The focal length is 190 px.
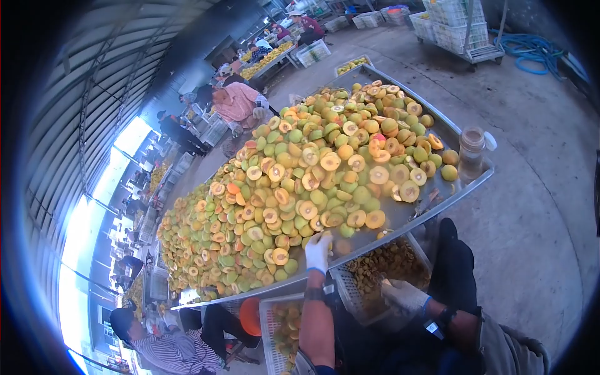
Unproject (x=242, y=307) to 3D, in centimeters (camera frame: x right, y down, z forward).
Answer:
(-46.5, 70.1, 97.1)

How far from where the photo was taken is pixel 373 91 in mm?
886

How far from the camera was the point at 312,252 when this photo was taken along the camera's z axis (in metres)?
0.572

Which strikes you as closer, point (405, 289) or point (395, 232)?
point (405, 289)

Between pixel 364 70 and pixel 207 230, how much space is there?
1.428 m

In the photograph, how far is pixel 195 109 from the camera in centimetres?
445.5

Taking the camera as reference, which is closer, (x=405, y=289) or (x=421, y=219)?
(x=405, y=289)

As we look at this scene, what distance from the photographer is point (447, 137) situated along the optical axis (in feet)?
2.119

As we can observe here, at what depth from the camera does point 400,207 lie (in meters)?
0.622

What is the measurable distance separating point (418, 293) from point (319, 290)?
0.262 meters

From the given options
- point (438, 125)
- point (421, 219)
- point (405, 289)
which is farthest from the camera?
point (438, 125)

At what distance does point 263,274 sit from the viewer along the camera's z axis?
2.465ft

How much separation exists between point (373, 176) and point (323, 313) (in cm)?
46.7

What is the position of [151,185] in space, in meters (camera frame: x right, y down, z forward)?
(-4.737, -0.233, 3.978)

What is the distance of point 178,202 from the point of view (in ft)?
3.906

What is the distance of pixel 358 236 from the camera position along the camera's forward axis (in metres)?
0.665

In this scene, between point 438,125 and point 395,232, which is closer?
point 395,232

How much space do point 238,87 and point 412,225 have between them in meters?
1.608

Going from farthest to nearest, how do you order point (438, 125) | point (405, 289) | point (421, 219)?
point (438, 125), point (421, 219), point (405, 289)

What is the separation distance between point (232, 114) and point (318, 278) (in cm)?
167.1

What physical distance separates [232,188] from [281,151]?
0.268m

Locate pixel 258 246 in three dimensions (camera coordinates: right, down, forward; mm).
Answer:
(-237, 212, 724)

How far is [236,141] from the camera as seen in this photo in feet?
5.525
